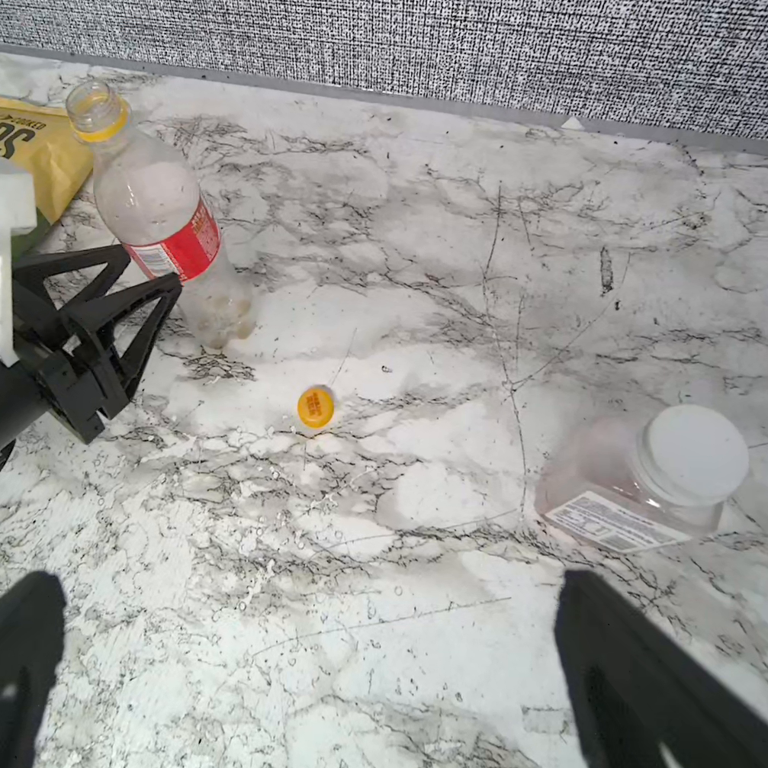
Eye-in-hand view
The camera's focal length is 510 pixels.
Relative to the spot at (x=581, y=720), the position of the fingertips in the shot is higher.
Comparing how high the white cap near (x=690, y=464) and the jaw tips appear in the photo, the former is higher.
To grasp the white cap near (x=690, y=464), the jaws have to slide right.
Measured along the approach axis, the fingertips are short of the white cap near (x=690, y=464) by 112 mm.
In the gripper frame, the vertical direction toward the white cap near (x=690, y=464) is down.
